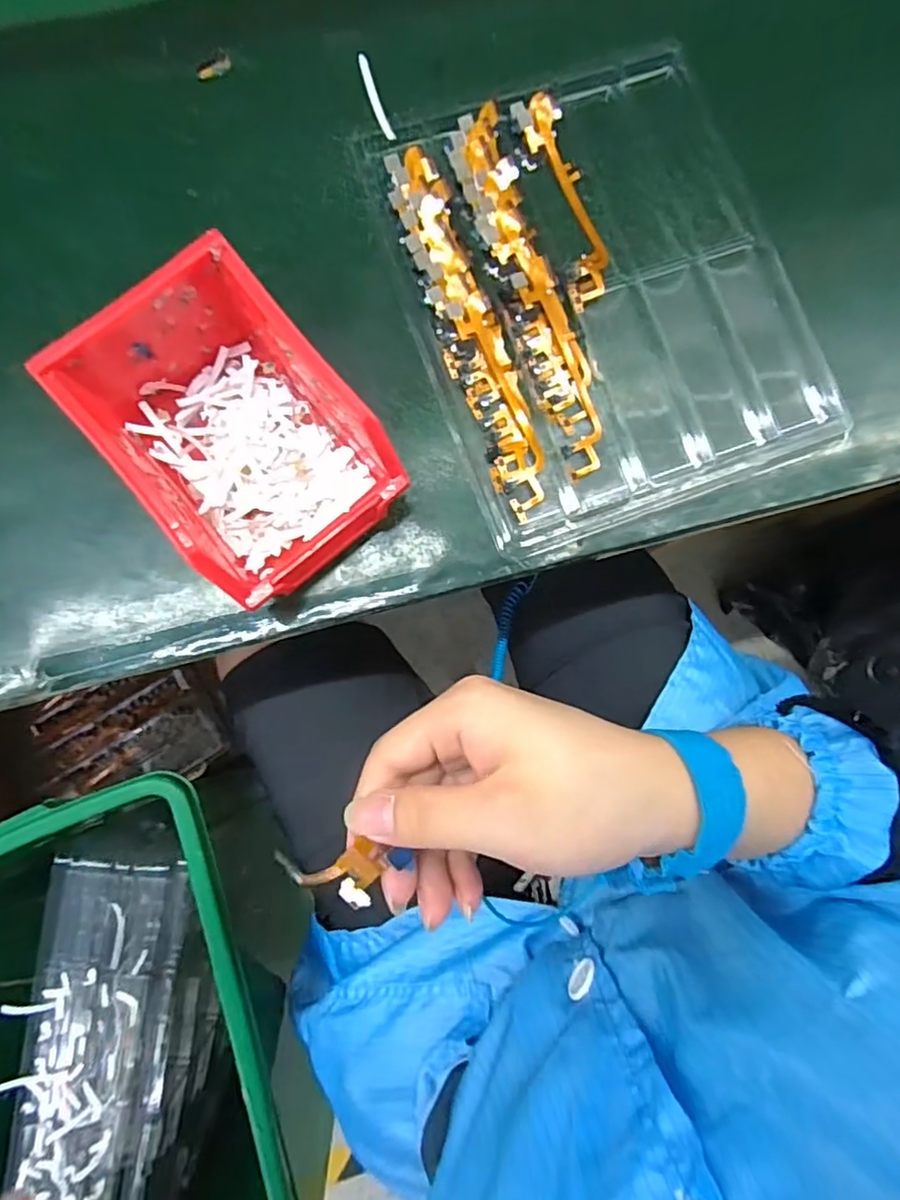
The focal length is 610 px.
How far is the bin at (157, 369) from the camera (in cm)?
30.1
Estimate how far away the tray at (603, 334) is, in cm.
35.7
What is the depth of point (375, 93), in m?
0.36
